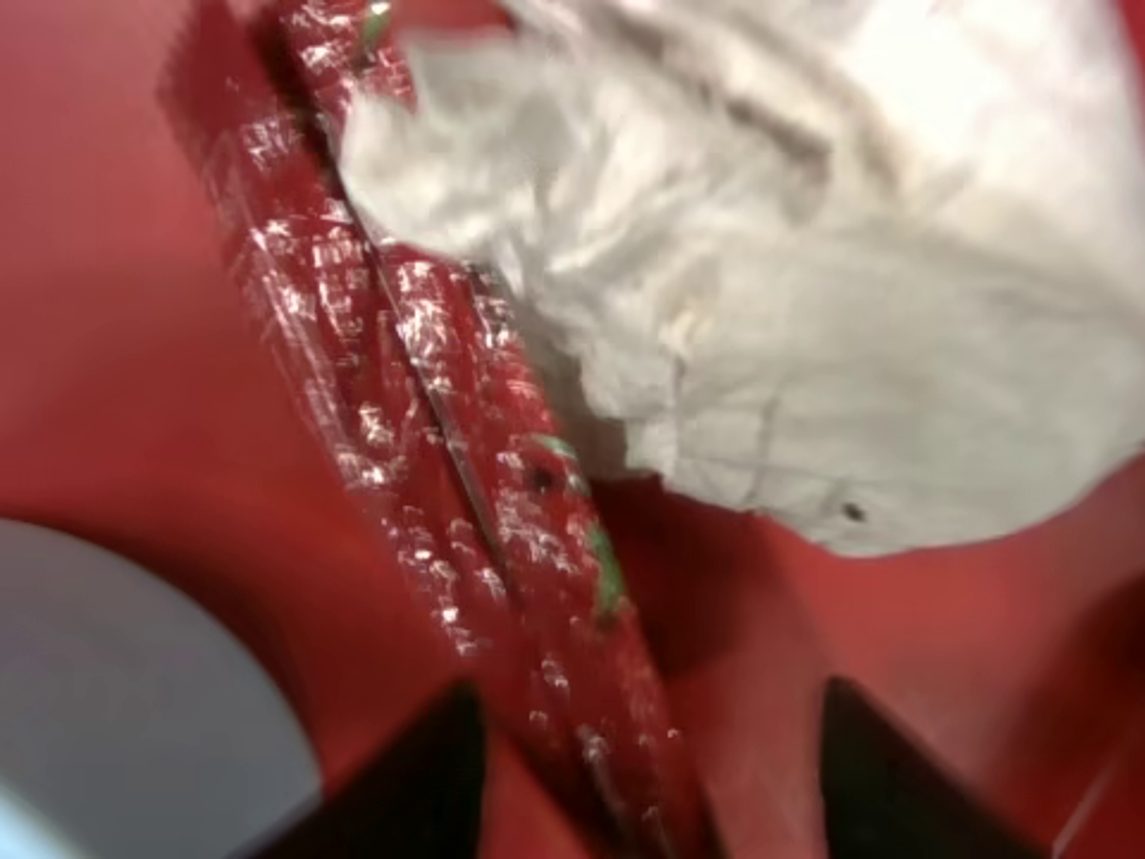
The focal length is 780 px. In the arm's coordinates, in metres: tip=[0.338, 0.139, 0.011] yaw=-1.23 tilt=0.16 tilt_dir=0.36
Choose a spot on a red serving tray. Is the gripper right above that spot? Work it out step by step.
Red serving tray: pixel (1143, 664)
Spot straight below the gripper: (651, 622)
Offset right in the picture ≈ 0.074 m
Offset up in the picture ≈ -0.006 m
Picture right, in the arm's axes = (cos(yaw), sin(yaw)) = (cos(-1.23), sin(-1.23)) = (0.334, -0.942)
Picture up, in the arm's axes = (-sin(yaw), cos(yaw)) = (0.942, 0.334)
Move = offset right * picture right + offset up * picture up = 0.074 * (0.334, -0.942) + (-0.006) * (0.942, 0.334) = (0.019, -0.072) m
New position = tip + move = (0.338, 0.139) + (0.019, -0.072) = (0.357, 0.067) m
Length of the move = sqrt(0.019^2 + (-0.072)^2) = 0.074 m
Lined up (within 0.02 m)? 0.074 >= 0.02, so no
